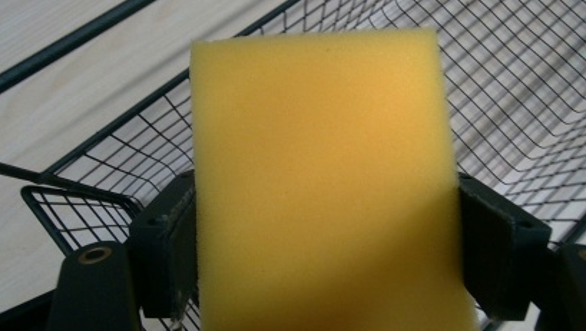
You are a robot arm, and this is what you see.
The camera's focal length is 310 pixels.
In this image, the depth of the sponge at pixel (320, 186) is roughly 3 inches.
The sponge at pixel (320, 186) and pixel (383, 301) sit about 1 inch from each other.
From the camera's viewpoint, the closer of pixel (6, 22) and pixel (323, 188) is pixel (323, 188).
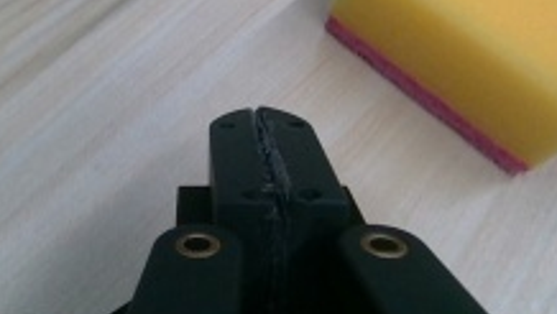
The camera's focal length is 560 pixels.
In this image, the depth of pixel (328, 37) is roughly 7 inches.
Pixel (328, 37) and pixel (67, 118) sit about 3 inches from each other.
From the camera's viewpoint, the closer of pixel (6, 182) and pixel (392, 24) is pixel (6, 182).
